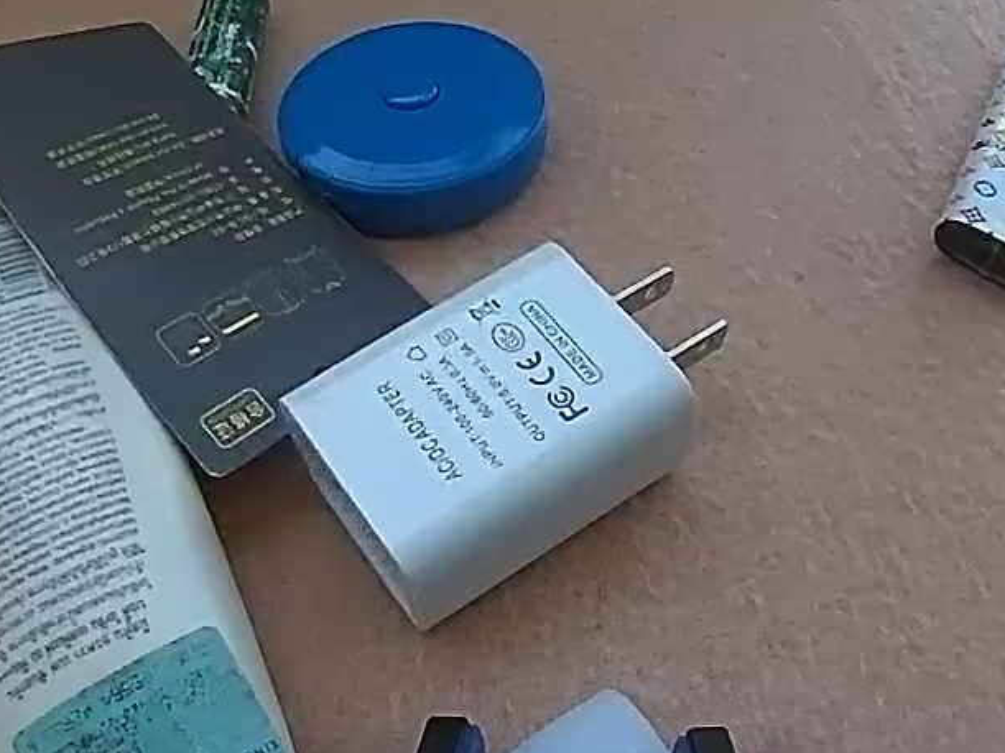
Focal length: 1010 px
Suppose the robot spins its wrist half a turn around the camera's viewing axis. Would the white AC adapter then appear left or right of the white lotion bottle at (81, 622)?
Left.
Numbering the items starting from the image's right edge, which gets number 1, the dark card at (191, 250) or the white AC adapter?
The white AC adapter.
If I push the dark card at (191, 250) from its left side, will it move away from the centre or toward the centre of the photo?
Toward the centre.
